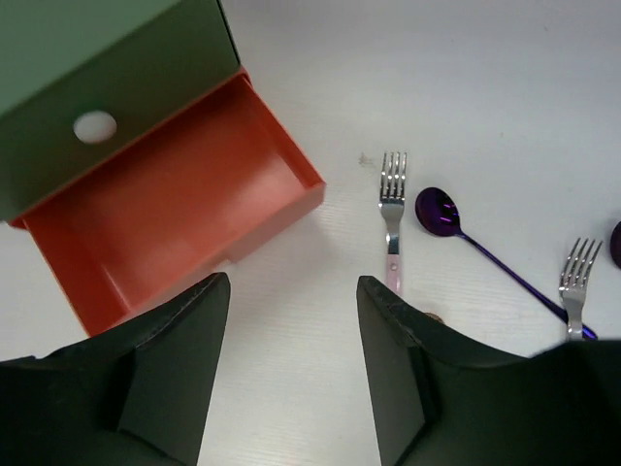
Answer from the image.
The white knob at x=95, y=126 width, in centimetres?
2.1 cm.
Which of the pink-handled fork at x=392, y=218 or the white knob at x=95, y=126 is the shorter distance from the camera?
The white knob.
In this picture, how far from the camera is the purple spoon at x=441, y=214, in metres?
0.352 m.
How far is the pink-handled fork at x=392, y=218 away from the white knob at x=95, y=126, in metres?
0.264 m.
